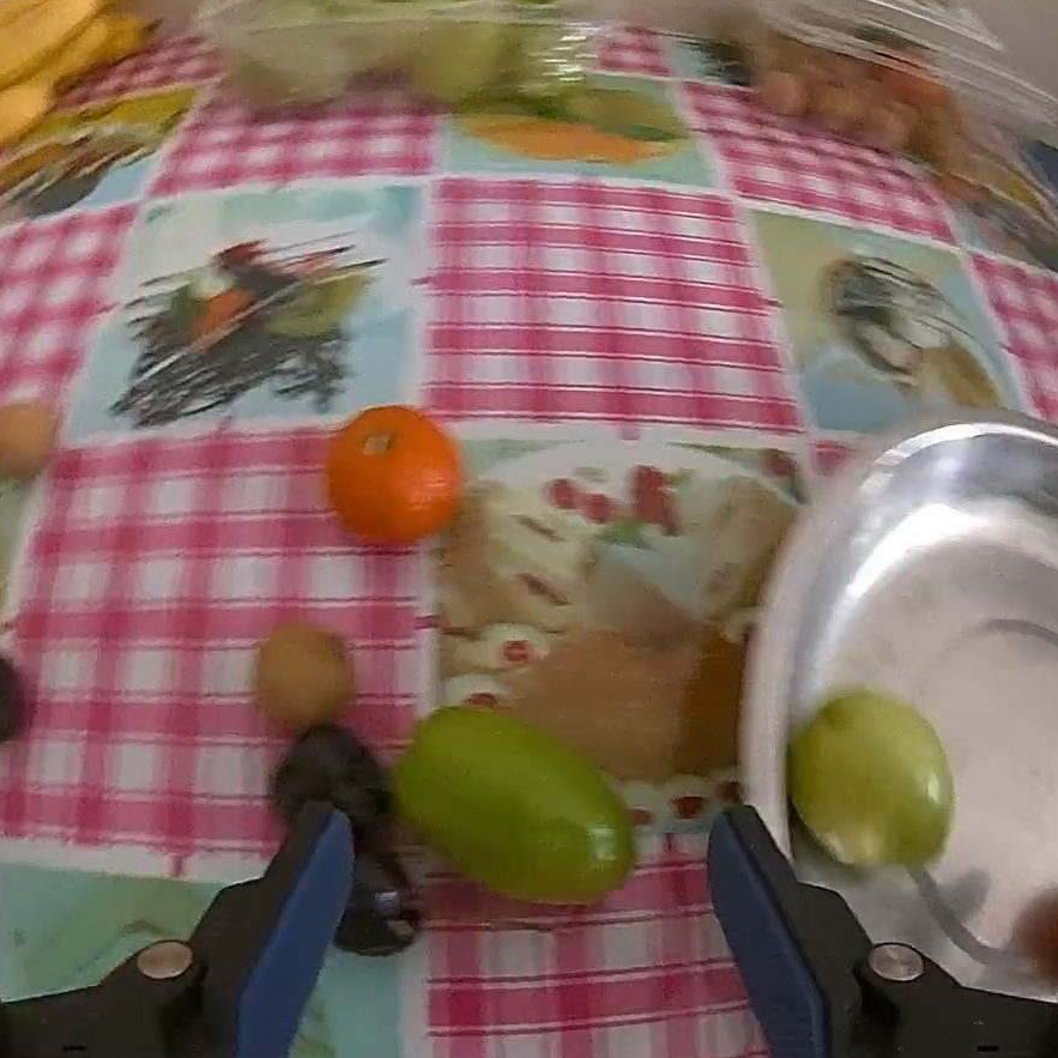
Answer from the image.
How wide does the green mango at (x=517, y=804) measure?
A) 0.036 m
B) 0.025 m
A)
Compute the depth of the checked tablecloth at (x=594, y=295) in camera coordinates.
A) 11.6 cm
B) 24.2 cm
B)
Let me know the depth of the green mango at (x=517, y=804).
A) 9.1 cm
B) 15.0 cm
B)
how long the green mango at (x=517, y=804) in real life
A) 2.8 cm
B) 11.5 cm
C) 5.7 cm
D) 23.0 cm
C)
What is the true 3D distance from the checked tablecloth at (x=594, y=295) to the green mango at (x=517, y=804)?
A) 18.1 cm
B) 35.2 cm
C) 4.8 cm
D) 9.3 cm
A)
